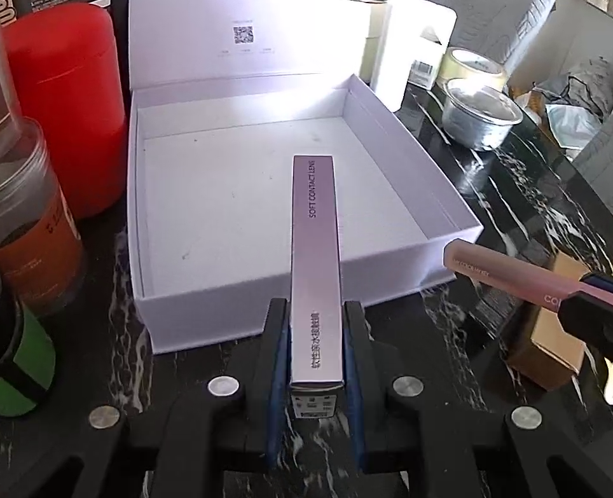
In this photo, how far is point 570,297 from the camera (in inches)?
4.95

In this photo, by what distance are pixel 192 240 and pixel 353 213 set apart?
0.427 feet

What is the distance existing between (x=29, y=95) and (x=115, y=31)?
0.535 feet

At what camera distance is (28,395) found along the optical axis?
0.171 m

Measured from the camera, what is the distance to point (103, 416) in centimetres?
6.8

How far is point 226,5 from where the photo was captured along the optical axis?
0.323 meters

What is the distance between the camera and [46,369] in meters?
0.187

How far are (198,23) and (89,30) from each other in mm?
148

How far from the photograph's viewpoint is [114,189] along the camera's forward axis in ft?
0.923

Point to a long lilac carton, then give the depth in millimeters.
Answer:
(316,263), 121 millimeters

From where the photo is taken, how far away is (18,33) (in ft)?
0.570

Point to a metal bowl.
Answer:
(482, 114)

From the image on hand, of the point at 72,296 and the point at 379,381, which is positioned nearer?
the point at 379,381

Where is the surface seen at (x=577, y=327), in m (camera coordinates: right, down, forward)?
(0.105, 0.034, 0.124)

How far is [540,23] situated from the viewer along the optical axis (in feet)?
1.604

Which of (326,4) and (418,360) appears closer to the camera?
(418,360)

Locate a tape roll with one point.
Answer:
(475, 66)

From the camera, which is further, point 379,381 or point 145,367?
point 145,367

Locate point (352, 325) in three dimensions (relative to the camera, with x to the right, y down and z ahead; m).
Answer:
(0.013, 0.021, 0.106)

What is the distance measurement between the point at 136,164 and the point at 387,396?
10.20 inches
